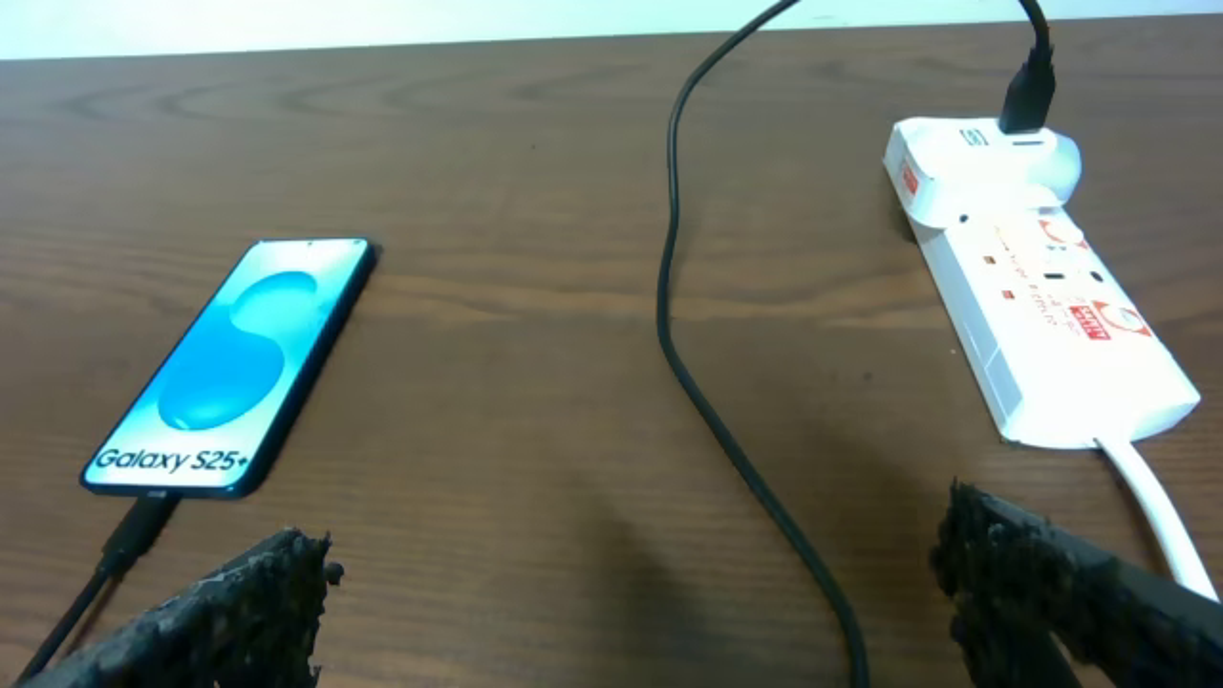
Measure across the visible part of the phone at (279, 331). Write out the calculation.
Physical size ≈ 15.5 cm
Opposite edges: (159, 492), (348, 240)
Apparent size = √((348 - 159)² + (492 - 240)²) = 315 px
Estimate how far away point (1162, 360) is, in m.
0.228
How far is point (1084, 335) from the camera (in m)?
0.235
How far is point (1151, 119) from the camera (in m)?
0.383
